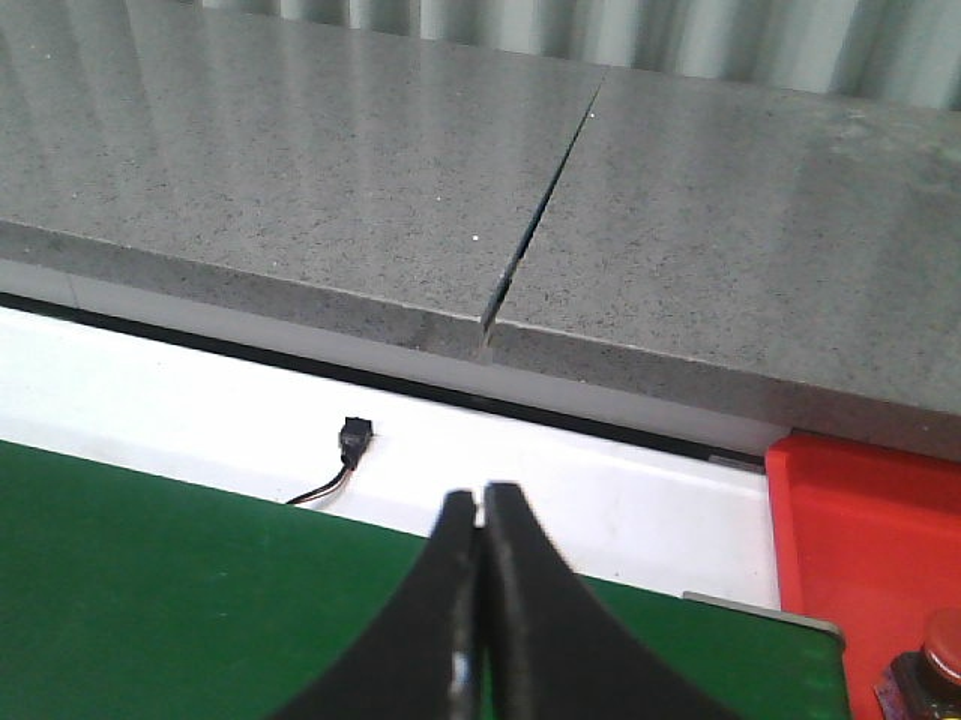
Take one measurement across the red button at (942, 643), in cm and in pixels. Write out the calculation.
Physical size ≈ 3.1 cm
Edges: (942, 609), (942, 675)
Size in pixels = 675 − 609 = 66 px
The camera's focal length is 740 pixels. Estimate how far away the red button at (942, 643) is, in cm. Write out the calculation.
Depth = focal length × physical size ÷ size in pixels = 740 × 3.1 ÷ 66 = 34.8 cm
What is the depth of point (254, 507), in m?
0.403
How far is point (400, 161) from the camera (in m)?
0.711
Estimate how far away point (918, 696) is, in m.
0.376
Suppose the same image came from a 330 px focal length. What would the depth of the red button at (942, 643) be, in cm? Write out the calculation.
Depth = focal length × physical size ÷ size in pixels = 330 × 3.1 ÷ 66 = 15.5 cm
